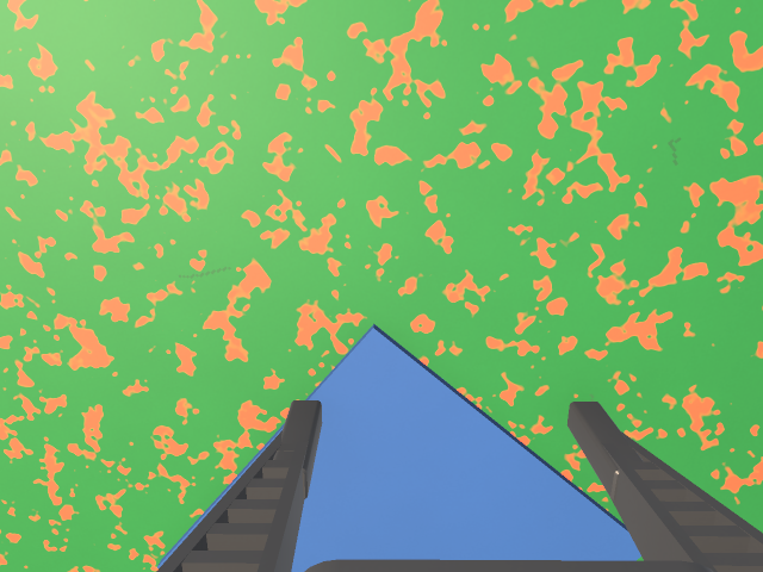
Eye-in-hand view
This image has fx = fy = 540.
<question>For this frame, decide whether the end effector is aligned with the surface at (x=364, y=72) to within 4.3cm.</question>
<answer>No</answer>
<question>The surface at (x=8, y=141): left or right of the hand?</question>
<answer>Left</answer>
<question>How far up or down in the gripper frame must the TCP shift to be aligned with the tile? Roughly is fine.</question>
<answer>Down 2cm</answer>
